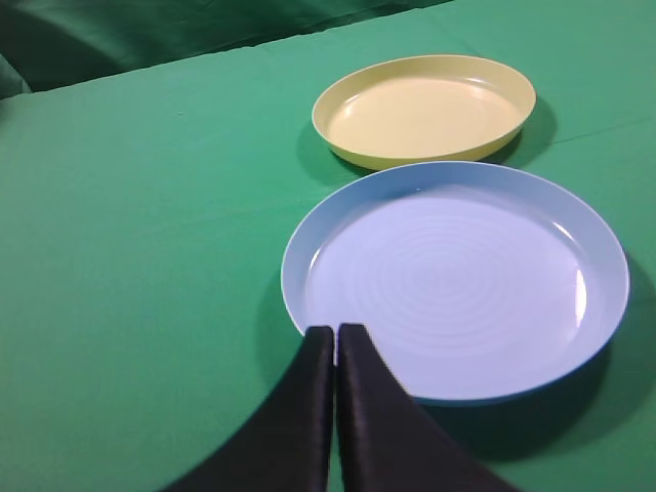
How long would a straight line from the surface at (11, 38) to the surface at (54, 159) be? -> It's about 32.4 centimeters.
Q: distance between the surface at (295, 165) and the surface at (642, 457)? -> Just about 32.5 centimeters.
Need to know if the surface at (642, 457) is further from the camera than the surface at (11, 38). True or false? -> false
